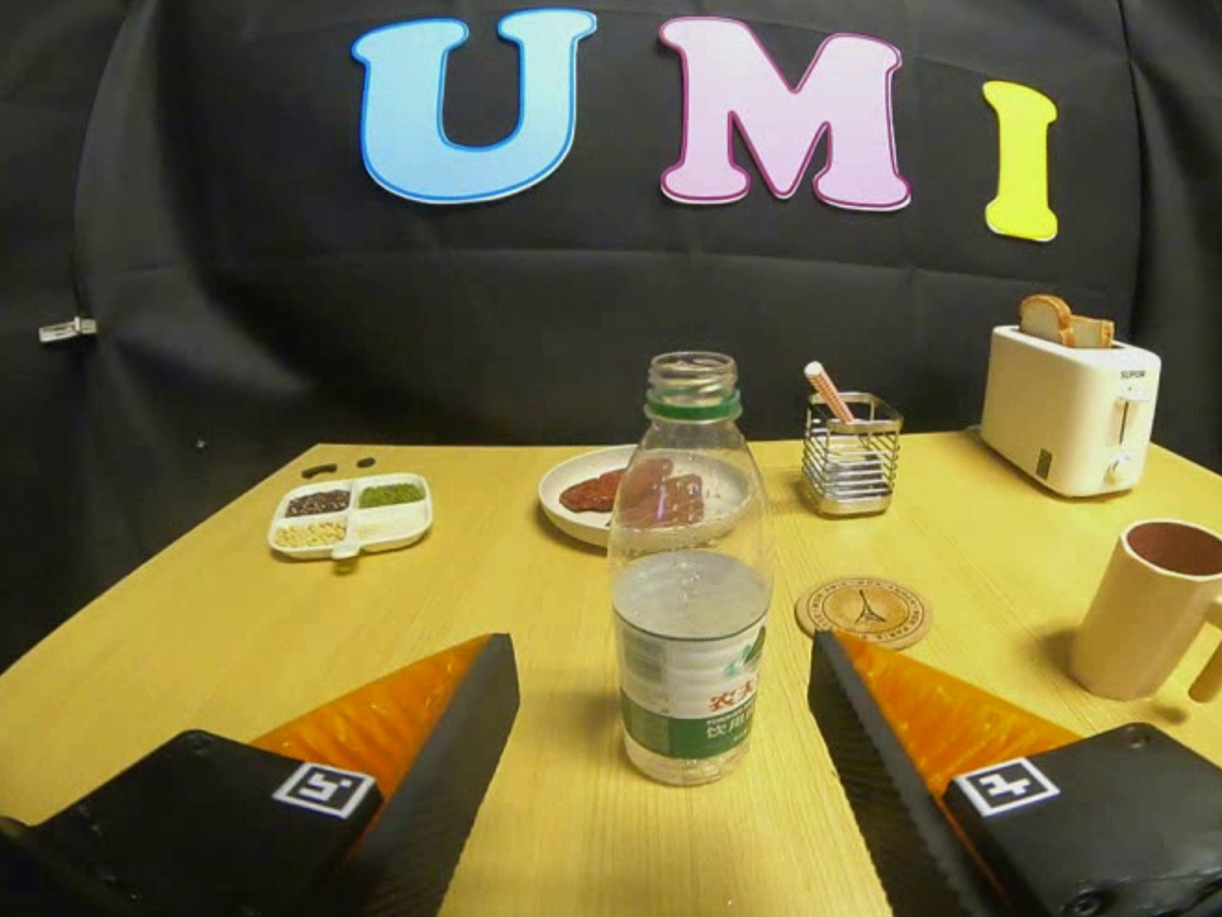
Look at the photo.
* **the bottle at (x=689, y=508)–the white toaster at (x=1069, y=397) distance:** 0.51 m
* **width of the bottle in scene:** 0.05 m
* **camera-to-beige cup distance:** 0.22 m
